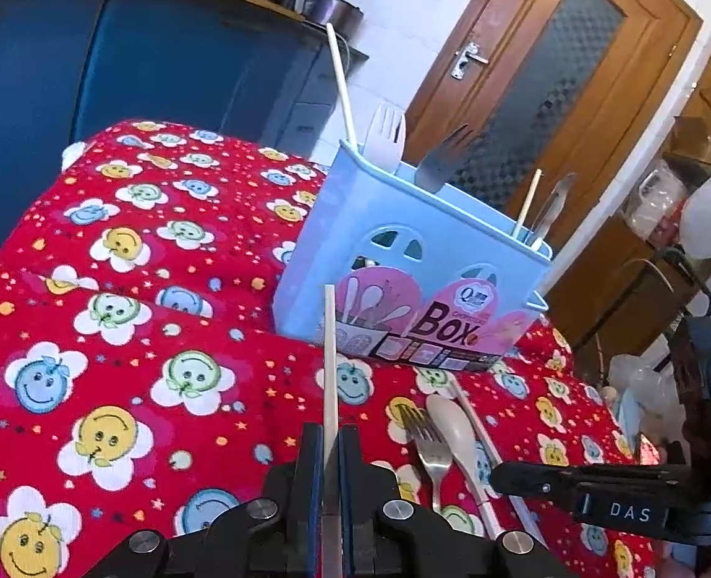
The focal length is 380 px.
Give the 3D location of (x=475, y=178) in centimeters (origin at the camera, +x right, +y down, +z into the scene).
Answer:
(50.3, -46.9, 150.6)

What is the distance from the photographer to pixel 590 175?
133.1 centimetres

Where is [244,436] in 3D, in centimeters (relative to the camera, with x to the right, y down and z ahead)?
(-4.9, 6.4, 15.5)

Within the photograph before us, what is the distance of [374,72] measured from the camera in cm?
143.7

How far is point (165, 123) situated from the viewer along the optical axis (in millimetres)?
398

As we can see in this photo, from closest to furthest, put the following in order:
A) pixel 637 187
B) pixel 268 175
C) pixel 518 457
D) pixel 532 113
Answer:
pixel 518 457 < pixel 268 175 < pixel 637 187 < pixel 532 113

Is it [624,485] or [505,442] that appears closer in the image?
[624,485]

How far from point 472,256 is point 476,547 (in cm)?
16.9

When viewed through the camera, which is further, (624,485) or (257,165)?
(257,165)

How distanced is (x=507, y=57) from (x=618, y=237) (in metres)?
0.807

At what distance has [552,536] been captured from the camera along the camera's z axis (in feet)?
0.592

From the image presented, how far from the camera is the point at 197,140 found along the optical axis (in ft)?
1.291

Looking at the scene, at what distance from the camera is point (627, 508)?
107 mm

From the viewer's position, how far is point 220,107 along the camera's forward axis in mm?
847

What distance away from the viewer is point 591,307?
1.197 metres

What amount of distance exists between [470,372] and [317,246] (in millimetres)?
160

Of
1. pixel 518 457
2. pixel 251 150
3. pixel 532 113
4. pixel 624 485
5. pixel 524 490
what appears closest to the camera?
pixel 624 485

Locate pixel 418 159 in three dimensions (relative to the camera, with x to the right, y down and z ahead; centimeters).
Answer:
(26.5, -54.8, 152.9)

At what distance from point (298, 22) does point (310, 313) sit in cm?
99.6

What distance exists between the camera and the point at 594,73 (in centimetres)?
114.3

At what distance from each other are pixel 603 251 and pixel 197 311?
4.784 feet

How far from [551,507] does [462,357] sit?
12.9 centimetres

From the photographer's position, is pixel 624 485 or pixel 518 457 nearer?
pixel 624 485
